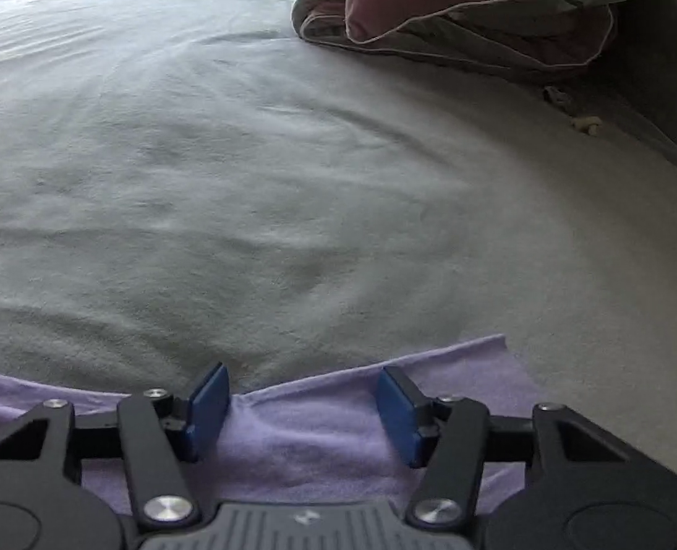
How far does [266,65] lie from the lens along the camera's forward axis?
0.43 meters

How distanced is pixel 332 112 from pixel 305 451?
28.7 centimetres

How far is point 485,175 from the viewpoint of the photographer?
0.30 m

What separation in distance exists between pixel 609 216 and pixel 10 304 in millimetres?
371

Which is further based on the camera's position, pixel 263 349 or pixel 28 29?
pixel 28 29

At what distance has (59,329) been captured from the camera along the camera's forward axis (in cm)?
15.2

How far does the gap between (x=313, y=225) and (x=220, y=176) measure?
0.220 feet

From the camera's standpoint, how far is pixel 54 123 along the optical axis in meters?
0.28

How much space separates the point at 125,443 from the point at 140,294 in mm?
110

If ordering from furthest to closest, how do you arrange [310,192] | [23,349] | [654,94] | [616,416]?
[654,94] > [310,192] > [616,416] > [23,349]

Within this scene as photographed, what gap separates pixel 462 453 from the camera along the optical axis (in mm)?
77

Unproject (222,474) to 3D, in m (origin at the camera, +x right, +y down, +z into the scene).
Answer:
(-0.031, 0.056, 0.116)

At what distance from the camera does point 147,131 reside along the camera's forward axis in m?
0.28

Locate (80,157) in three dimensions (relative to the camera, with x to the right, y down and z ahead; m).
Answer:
(-0.159, -0.073, 0.247)

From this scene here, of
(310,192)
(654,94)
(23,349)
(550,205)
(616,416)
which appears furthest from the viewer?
(654,94)

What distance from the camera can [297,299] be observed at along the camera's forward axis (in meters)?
0.19

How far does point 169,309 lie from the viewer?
6.75 inches

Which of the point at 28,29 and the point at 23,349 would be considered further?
the point at 28,29

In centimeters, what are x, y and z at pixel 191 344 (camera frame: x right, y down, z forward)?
(-5.4, 2.6, 16.2)

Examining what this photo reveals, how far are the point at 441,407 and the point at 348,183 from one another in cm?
18.1

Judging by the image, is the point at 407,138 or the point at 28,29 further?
the point at 28,29

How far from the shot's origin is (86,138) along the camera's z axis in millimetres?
266

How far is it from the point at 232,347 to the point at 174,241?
6.7cm
